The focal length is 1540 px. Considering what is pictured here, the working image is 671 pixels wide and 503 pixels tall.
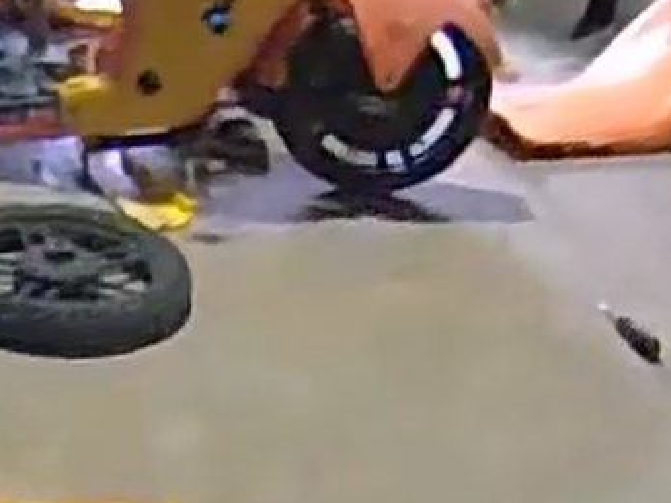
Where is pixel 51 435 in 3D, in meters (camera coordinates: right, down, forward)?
(-0.419, 0.273, 2.245)

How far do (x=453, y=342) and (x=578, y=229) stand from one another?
30.0 centimetres

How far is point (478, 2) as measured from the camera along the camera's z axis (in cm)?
258.8

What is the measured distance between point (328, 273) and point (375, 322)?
10.9 cm

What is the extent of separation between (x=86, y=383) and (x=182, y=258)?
0.810 ft

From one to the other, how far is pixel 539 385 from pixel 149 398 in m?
0.584

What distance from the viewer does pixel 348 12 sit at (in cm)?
251.6

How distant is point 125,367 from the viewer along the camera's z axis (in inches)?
91.08

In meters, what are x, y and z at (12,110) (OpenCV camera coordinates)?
(-0.526, -0.231, 2.481)

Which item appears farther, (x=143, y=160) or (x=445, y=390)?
(x=143, y=160)

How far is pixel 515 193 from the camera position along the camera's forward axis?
2.648m

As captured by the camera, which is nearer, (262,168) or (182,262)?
(182,262)

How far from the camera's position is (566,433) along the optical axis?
2.276 m

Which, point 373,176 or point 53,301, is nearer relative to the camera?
point 53,301

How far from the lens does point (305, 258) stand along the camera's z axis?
2.429 meters

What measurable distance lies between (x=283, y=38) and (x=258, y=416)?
0.653 metres

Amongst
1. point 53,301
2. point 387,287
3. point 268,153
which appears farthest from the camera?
point 268,153

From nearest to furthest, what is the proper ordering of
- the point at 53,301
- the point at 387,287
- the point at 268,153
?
the point at 53,301, the point at 387,287, the point at 268,153

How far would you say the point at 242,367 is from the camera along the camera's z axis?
2.323 m

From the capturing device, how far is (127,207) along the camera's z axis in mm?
2396

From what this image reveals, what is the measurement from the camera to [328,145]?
264.6 centimetres

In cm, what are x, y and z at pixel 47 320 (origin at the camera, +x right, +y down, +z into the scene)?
(-40.2, 9.7, 212.4)

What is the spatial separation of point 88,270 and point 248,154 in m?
0.550
